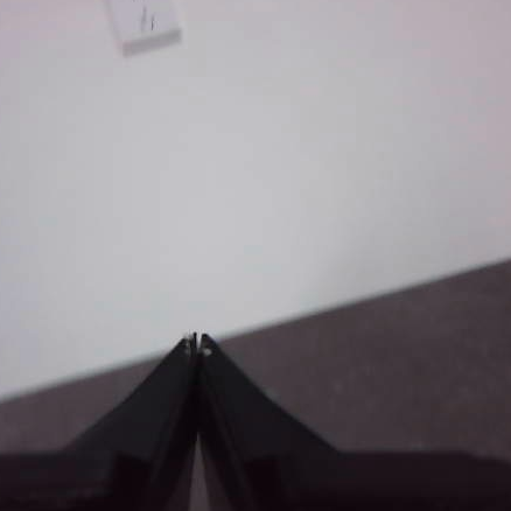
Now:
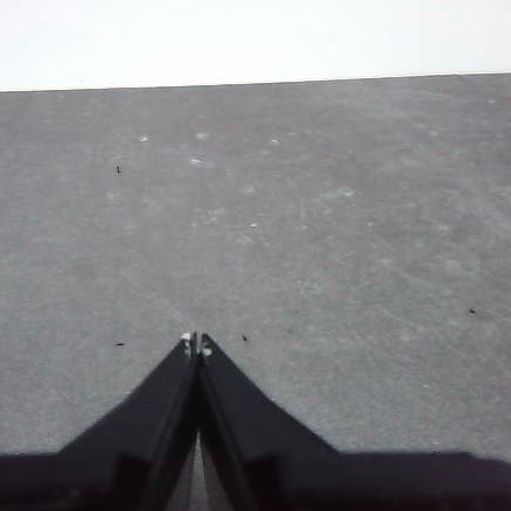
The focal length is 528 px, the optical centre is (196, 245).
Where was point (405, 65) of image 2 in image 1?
[428, 272]
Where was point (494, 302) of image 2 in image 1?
out of view
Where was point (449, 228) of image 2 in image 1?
out of view
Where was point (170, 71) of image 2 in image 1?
[223, 326]
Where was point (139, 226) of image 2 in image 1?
out of view
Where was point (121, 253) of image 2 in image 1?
out of view
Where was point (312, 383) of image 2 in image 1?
out of view
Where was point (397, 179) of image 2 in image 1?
[452, 419]
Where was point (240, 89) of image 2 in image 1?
[287, 327]
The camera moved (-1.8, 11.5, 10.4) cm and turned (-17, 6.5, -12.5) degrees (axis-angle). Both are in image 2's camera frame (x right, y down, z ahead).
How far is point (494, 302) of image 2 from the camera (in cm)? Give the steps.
Same point in image 1: out of view, so can't triangulate
Depth: about 34.1 cm
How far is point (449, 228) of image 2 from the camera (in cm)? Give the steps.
Same point in image 1: out of view, so can't triangulate
Depth: about 42.1 cm
